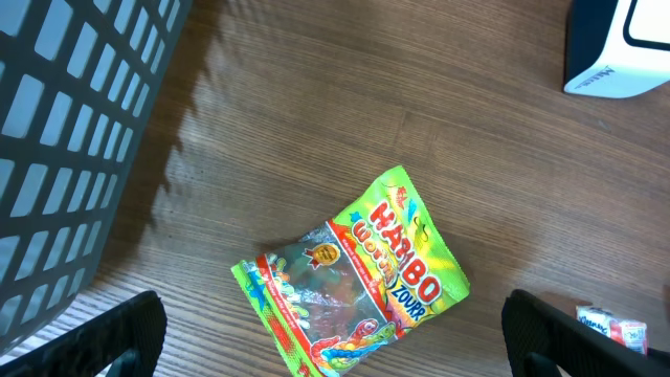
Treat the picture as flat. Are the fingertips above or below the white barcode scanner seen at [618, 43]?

below

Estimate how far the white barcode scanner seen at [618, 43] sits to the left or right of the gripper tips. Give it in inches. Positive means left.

-9.9

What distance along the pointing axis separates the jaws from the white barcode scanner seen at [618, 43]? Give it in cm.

25.5

